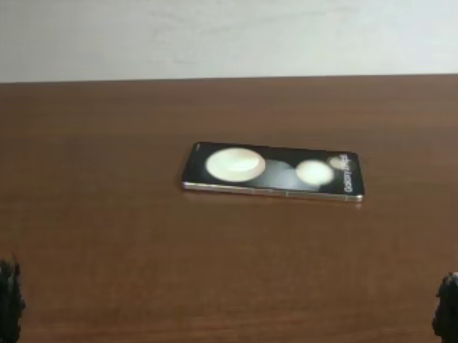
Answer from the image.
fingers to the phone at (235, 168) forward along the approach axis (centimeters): 30.9
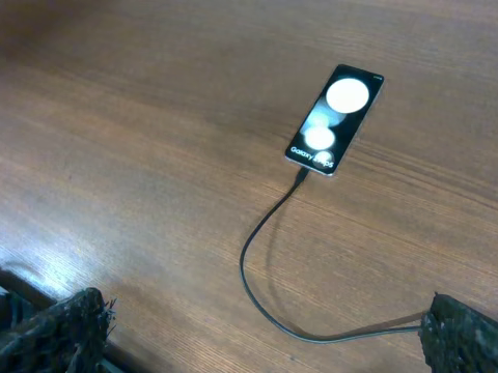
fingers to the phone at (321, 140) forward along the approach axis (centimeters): 35.7
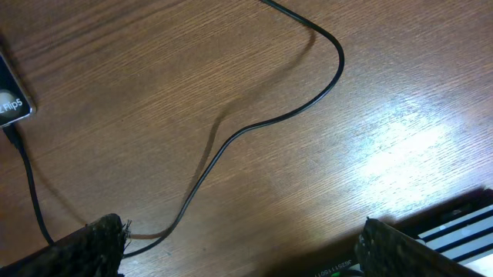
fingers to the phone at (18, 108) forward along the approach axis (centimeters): 16.9
